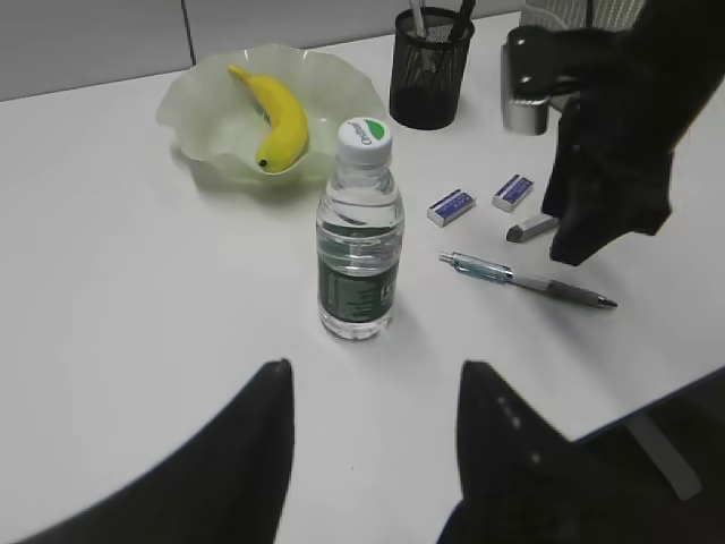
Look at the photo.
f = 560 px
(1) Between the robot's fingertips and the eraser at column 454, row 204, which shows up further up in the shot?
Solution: the eraser at column 454, row 204
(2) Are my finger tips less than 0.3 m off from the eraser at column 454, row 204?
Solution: no
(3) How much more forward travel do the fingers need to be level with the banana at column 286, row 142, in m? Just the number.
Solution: 0.415
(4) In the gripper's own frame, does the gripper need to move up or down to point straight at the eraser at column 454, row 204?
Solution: down
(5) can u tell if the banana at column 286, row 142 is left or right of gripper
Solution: left
